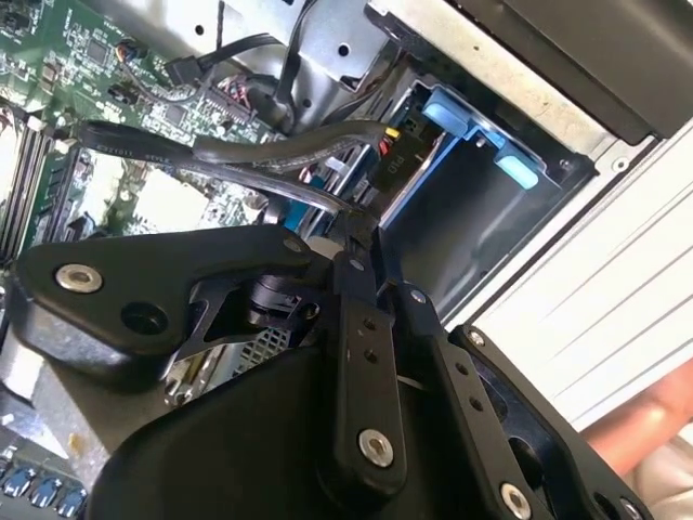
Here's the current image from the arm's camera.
**Question:** Now find how far the surface at (400, 269) is from the surface at (579, 275).
**Answer:** About 275 mm apart.

**Question:** How much larger is the depth of the surface at (194, 174) than that of the surface at (450, 392)?
**Answer:** Just about 229 mm.

**Question:** depth from camera for the surface at (95, 427)
**Answer:** I'd estimate 60 mm.

